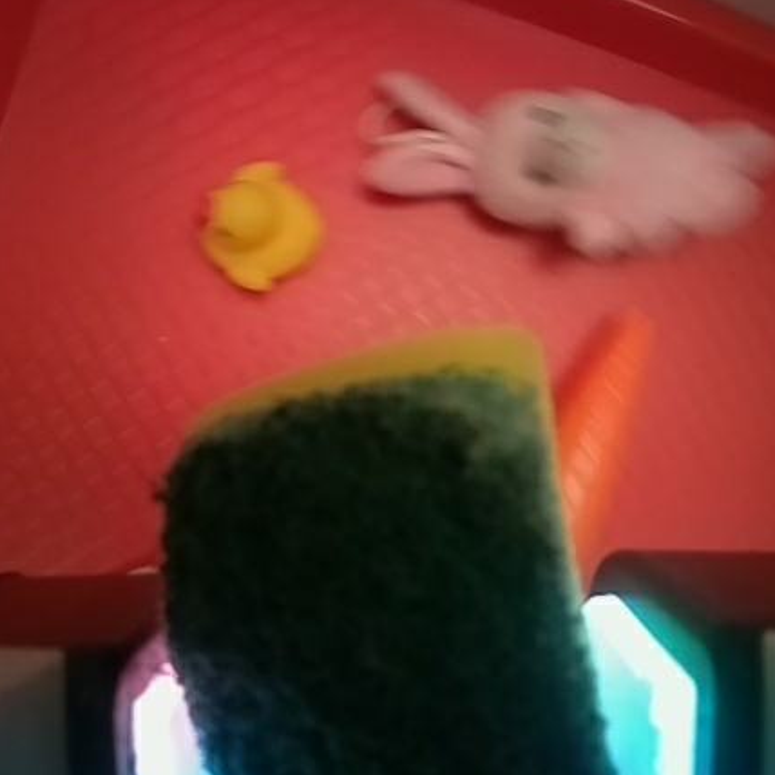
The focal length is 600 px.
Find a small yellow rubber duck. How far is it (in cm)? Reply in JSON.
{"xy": [261, 234], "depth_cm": 17.2}
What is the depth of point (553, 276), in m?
0.20
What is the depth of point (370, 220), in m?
0.19
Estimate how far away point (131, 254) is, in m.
0.19
